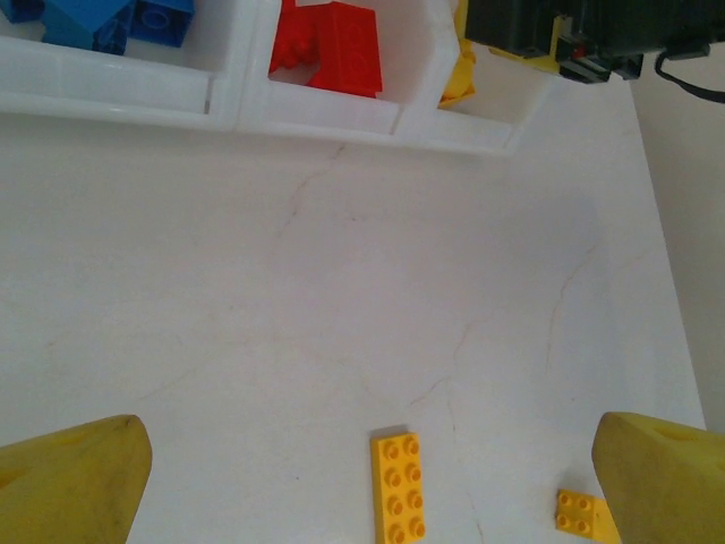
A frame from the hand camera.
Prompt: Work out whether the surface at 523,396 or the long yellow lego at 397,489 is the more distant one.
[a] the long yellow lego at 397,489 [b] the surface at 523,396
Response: [b] the surface at 523,396

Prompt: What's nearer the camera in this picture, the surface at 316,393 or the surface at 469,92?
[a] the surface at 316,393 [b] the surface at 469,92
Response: [a] the surface at 316,393

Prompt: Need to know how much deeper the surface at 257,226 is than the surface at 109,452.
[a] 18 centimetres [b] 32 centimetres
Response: [a] 18 centimetres

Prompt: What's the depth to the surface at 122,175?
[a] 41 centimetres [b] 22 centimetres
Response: [b] 22 centimetres

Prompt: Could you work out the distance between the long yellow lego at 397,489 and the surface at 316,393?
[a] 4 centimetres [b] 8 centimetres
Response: [b] 8 centimetres

